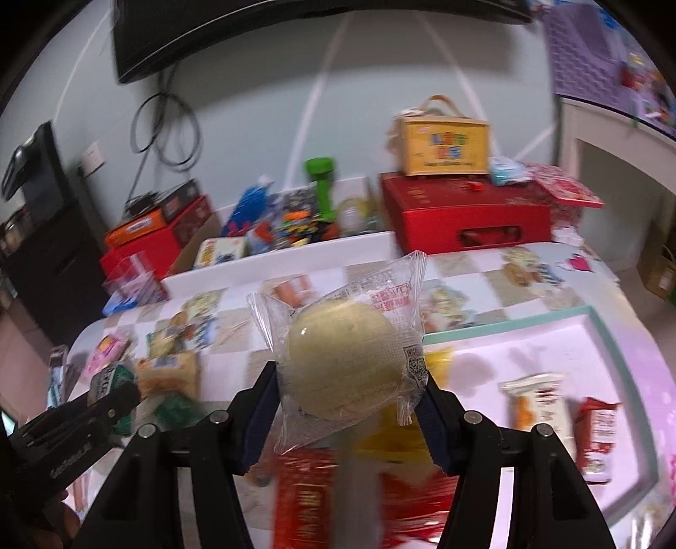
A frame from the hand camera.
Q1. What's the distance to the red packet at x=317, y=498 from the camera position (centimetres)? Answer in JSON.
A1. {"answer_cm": 15.6}

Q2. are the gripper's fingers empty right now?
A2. no, they're holding a pale round item in a clear plastic wrapper.

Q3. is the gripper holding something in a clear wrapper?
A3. yes, it is

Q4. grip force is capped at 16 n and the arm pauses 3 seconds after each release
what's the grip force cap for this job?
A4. 16 n

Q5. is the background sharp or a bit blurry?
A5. a bit blurry

